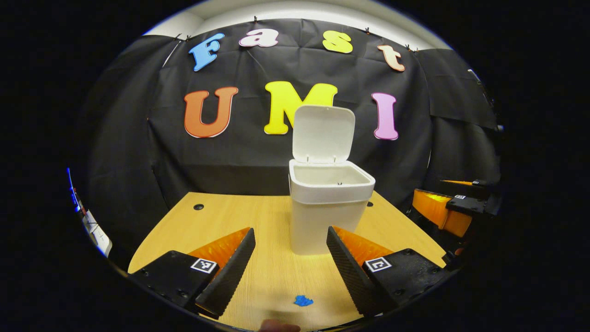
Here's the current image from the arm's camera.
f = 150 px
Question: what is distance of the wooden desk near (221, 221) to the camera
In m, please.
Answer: About 0.463 meters.

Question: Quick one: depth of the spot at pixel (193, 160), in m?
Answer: About 0.613 meters.

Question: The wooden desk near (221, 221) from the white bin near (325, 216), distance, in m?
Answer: About 0.386 meters.

